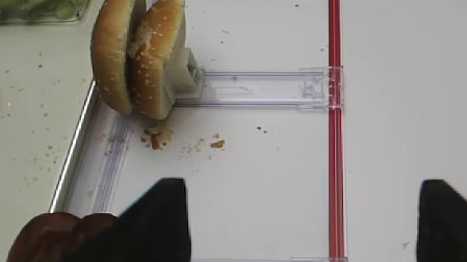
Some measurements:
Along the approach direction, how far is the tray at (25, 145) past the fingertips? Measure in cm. Around 24.2 centimeters
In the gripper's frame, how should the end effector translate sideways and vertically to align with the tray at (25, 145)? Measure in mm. Left 208 millimeters, down 115 millimeters
